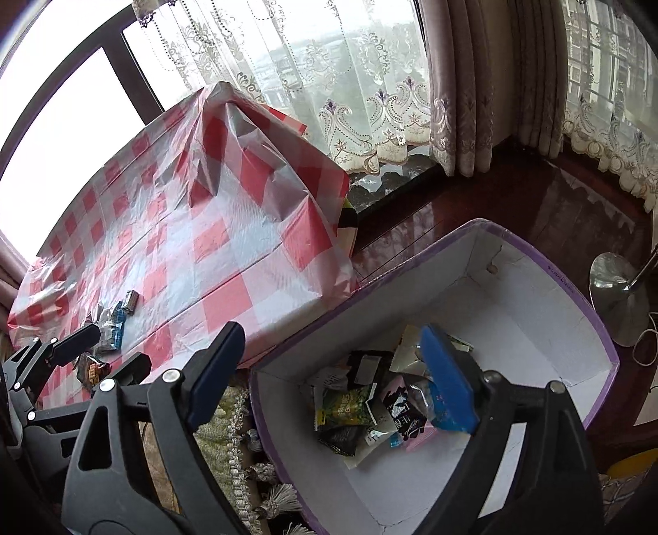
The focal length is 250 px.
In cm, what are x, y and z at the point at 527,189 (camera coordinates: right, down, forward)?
(102.5, -34.9, 101.8)

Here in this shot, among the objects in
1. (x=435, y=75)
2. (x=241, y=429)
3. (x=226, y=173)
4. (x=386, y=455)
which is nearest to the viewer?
(x=241, y=429)

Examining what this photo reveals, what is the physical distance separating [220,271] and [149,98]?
2.429 feet

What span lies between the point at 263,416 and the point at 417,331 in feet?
0.639

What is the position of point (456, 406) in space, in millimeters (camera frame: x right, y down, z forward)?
(42, 51, 68)

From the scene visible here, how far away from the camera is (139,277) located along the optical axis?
32.1 cm

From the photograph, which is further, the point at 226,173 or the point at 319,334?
the point at 226,173

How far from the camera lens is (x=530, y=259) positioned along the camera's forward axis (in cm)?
21.0

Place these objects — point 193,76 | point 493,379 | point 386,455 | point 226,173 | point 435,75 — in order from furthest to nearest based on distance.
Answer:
1. point 435,75
2. point 193,76
3. point 226,173
4. point 386,455
5. point 493,379

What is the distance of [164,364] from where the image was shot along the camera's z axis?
0.212 meters

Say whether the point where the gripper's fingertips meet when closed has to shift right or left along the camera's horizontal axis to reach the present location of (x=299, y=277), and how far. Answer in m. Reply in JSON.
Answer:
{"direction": "left", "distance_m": 0.033}

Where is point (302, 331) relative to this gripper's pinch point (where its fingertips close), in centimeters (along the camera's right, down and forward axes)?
(-3.0, 3.4, 9.9)

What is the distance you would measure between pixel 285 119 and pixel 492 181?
1.076 metres

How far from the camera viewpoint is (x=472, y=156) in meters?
0.905

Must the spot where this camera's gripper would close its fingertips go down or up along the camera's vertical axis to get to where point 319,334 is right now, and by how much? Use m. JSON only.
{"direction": "down", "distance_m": 0.042}

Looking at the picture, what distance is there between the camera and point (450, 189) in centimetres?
113.3

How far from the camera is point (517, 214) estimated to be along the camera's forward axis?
0.956 meters

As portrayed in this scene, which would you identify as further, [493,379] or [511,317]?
[511,317]

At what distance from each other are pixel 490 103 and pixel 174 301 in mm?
1134

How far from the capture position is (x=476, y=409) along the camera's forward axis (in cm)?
5.8

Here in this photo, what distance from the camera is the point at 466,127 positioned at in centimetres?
80.4

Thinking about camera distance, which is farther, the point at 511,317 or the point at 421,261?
the point at 511,317

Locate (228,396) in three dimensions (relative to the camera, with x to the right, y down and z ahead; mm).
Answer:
(-95, 127, 188)

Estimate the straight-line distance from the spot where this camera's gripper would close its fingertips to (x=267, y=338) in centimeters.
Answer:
10.4

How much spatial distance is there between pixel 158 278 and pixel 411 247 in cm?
91.8

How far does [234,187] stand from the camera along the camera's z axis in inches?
12.57

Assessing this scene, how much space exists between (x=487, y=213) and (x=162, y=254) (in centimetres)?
119.9
